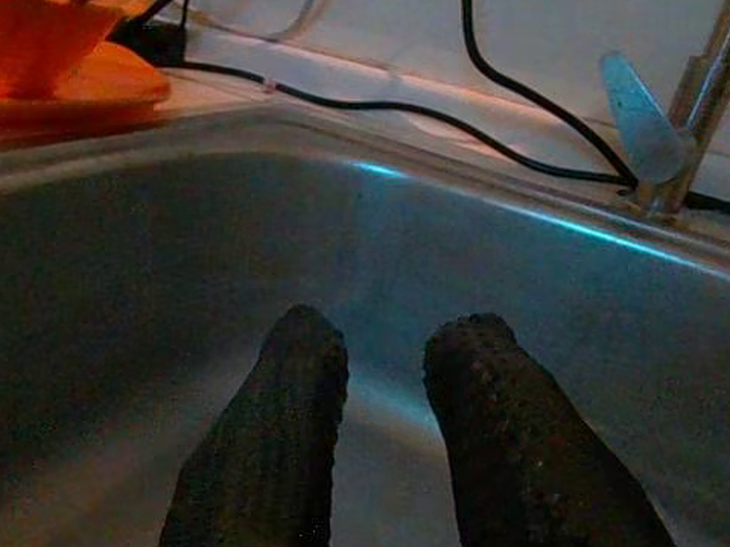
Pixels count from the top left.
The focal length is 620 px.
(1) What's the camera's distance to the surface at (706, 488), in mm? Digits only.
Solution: 334
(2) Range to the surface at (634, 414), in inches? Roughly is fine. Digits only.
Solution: 14
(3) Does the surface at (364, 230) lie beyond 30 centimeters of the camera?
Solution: Yep
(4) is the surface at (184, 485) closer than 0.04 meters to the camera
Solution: Nope
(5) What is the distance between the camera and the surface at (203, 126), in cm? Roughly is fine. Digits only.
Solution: 37
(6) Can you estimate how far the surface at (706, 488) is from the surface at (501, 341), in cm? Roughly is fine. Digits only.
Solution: 32
